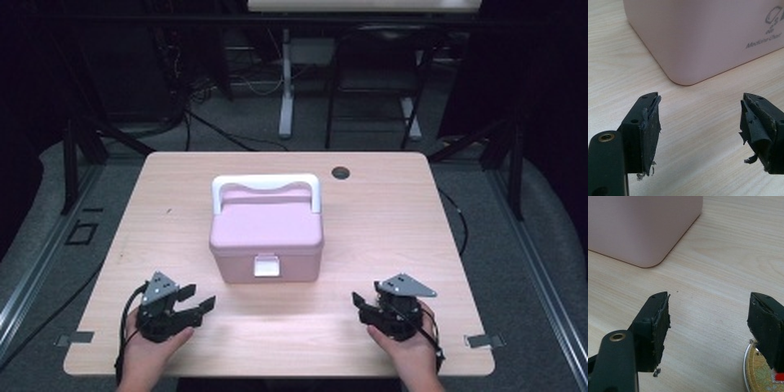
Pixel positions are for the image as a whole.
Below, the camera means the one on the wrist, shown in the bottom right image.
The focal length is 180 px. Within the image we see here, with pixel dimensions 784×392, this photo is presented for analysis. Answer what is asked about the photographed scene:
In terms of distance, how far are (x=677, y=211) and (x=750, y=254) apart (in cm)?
9.8

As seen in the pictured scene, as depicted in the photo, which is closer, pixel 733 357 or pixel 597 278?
pixel 733 357

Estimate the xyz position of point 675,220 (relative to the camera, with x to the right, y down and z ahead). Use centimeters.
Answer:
(-1.1, -8.4, 20.2)

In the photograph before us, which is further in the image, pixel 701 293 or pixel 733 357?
pixel 701 293

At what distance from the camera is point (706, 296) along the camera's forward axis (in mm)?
175

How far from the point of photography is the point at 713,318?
0.526 feet

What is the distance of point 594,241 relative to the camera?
0.200m

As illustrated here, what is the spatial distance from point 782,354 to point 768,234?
0.650ft

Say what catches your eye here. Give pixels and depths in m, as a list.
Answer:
- box [614, 224]: 0.161 m

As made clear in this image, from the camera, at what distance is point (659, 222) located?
0.176m

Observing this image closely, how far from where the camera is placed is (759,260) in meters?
0.199

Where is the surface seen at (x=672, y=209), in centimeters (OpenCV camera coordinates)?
(-1.4, -8.9, 18.7)

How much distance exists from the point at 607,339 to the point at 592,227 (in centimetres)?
15.5

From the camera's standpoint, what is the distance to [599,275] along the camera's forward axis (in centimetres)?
20.3

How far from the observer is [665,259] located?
212mm

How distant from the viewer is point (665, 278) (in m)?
0.194

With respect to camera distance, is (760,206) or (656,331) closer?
(656,331)

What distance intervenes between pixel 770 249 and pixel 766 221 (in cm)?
6.0
